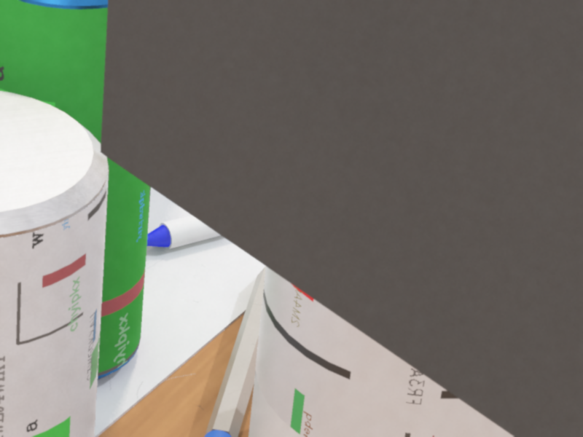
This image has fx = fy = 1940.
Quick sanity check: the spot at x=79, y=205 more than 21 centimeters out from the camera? yes
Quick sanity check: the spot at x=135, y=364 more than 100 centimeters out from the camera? no
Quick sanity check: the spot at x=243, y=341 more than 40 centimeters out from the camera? yes
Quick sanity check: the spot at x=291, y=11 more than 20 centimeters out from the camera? yes
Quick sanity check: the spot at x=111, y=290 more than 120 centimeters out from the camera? no
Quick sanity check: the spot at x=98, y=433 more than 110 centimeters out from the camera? no
